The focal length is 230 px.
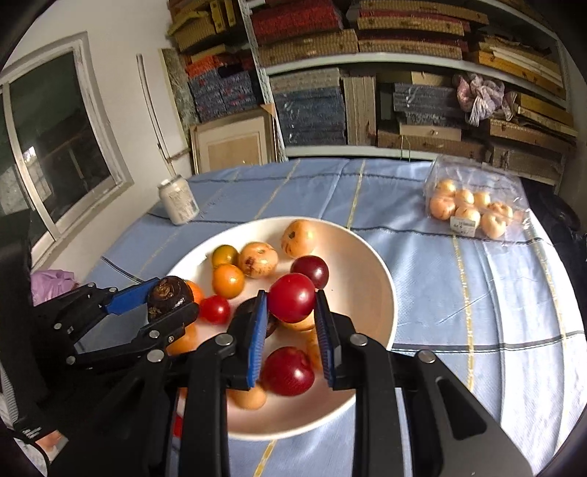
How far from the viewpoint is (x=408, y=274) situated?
0.752 feet

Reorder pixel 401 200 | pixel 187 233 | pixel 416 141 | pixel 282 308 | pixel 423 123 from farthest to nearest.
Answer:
1. pixel 416 141
2. pixel 423 123
3. pixel 187 233
4. pixel 401 200
5. pixel 282 308

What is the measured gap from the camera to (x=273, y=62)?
93.9cm

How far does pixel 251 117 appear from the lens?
1156 mm

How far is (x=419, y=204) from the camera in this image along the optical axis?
0.317m

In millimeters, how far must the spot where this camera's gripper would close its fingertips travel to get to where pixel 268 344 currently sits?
92

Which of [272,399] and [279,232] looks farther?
[279,232]

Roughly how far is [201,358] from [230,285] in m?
0.164

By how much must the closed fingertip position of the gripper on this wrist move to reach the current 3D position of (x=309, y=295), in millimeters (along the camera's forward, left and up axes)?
(-15, -9, 9)

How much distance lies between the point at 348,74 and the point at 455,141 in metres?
0.675

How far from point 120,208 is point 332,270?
4.370 feet

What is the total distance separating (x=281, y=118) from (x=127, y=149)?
966mm

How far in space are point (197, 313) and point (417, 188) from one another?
1.283 feet

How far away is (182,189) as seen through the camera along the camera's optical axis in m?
0.390

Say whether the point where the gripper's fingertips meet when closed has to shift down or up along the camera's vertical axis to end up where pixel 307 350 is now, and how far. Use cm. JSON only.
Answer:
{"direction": "down", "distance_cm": 4.7}

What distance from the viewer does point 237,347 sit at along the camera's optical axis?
75mm

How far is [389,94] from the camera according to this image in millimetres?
942

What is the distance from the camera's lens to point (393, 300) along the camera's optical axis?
17.2 cm

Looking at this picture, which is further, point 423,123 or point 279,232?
point 423,123

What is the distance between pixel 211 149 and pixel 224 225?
118.4 cm

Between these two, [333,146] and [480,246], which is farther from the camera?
[333,146]

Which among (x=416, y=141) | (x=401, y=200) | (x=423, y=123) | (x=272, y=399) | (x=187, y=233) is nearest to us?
(x=272, y=399)

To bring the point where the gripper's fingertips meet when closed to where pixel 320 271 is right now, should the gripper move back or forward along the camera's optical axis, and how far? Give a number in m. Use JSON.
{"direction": "forward", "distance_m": 0.086}

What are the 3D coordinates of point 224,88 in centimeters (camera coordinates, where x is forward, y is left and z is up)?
(119.6, 43.3, 101.1)

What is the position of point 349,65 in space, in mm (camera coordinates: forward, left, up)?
(911, -318, 949)

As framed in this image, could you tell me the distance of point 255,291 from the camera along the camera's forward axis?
0.817ft

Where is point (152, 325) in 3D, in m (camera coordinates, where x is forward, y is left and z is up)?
(0.120, 0.090, -0.055)
